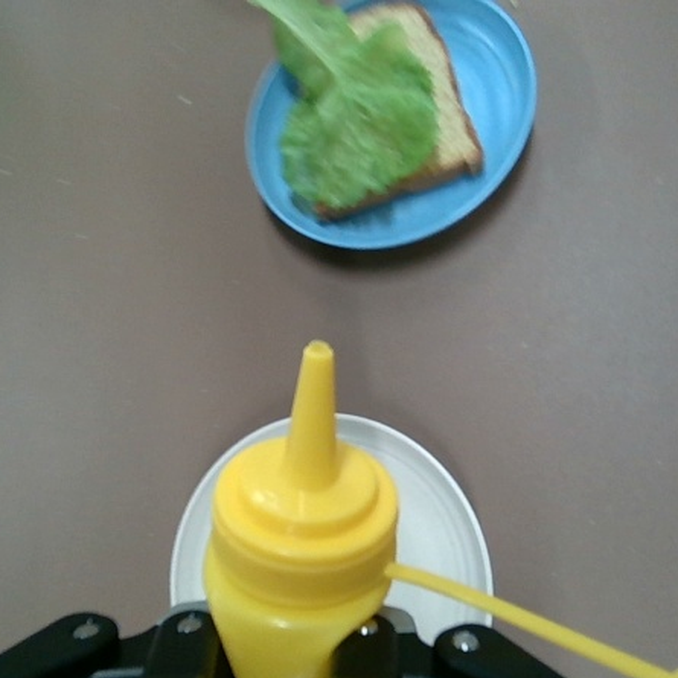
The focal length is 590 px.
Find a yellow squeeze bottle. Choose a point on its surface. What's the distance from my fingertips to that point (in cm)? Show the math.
Where the fingertips would meet: pixel (306, 583), depth ≈ 16.4 cm
Yellow squeeze bottle: pixel (302, 526), depth ≈ 10.8 cm
Ahead = object depth - fingertip depth = 10.8 - 16.4 = -5.6 cm
Right of the fingertips ≈ 0.3 cm
Down from the fingertips ≈ -3.1 cm
Straight-line distance = √(ahead² + right² + down²) = √((-5.6)² + 0.3² + (-3.1)²) = 6.4 cm
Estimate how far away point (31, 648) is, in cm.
10.8
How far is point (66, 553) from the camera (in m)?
0.430
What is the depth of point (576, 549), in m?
0.325
